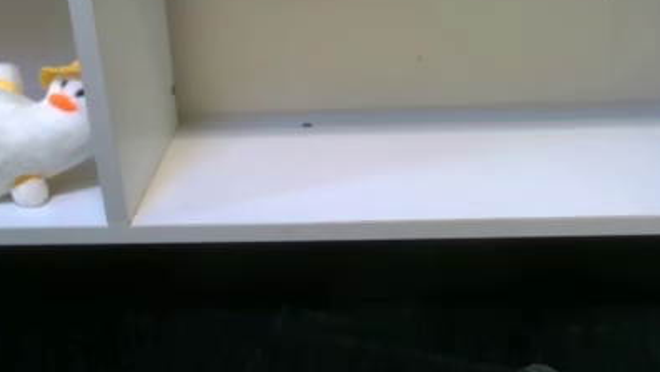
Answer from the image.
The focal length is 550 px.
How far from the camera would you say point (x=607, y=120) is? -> The depth is 18.9 inches.
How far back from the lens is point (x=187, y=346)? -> Depth: 12.8 inches.
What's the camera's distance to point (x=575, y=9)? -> Approximately 18.8 inches.
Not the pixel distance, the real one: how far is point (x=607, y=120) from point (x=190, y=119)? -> Straight line: 13.6 inches.
